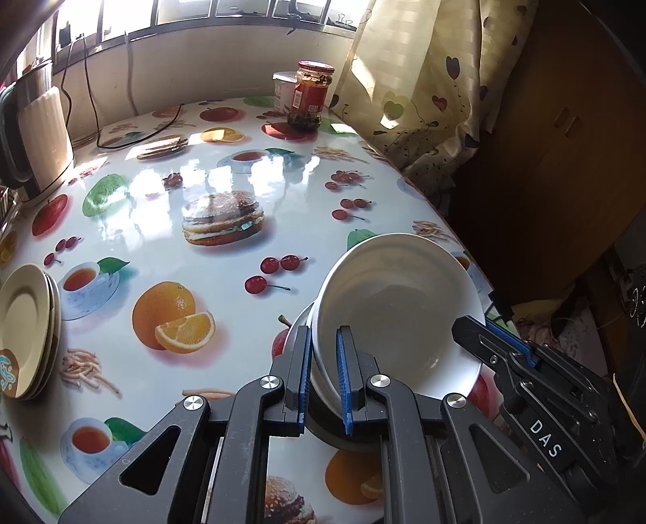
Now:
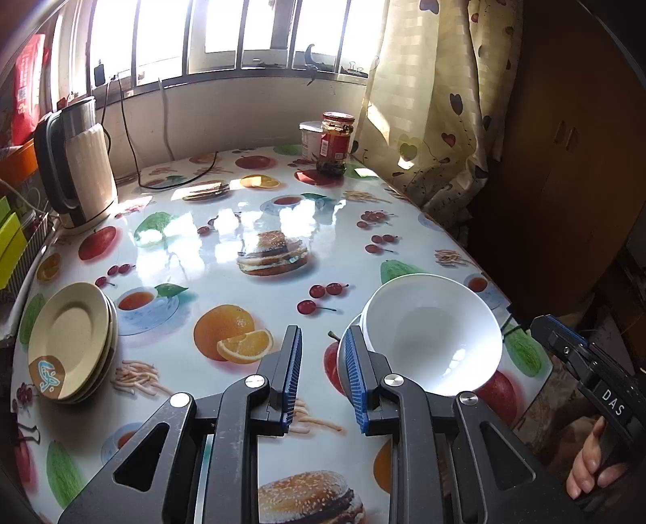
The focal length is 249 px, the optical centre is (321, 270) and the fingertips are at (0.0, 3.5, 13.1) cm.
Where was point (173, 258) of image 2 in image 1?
[118, 227]
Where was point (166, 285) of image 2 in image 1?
[108, 260]
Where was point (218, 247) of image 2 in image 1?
[165, 212]
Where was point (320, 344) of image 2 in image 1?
[269, 331]
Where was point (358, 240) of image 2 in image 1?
[324, 204]
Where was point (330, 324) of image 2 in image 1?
[283, 306]
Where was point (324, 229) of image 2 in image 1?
[286, 190]
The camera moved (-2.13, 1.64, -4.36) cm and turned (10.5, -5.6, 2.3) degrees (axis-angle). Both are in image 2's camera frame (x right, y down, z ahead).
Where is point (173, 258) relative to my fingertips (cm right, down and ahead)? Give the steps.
Match in image 1: (118, 227)
Lens distortion: too large to triangulate
Estimated depth ≈ 28.5 cm
Right of the camera ≈ -19.4 cm
Down from the camera ≈ -1.7 cm
From the fingertips = (right, down, depth) - fingertips = (-19.4, -1.7, 28.5) - (0.0, 3.5, 13.1) = (-19.4, -5.2, 15.4) cm
If I closed now, would that point be between the fingertips? no
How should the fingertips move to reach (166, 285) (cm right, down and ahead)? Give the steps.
Match in image 1: (108, 260)
Lens distortion: too large to triangulate
Estimated depth ≈ 25.4 cm
Right of the camera ≈ -18.5 cm
Down from the camera ≈ 1.8 cm
From the fingertips = (right, down, depth) - fingertips = (-18.5, 1.8, 25.4) - (0.0, 3.5, 13.1) = (-18.5, -1.7, 12.3) cm
If I closed now, would that point be between the fingertips? no
